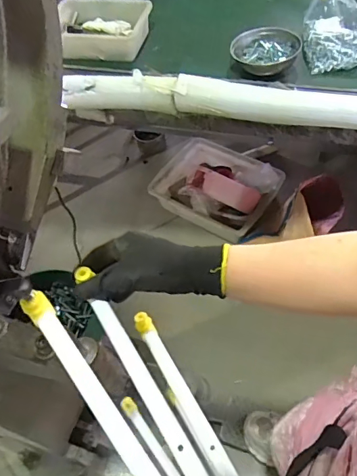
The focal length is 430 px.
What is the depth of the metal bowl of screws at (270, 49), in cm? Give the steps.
Opposite edges: (229, 52), (300, 52)
Physical size ≈ 15.7 cm
Size in the image = 300 - 229 = 71 px
Distance = focal length × physical size / size in the image = 430 × 15.7 / 71 = 95.1 cm
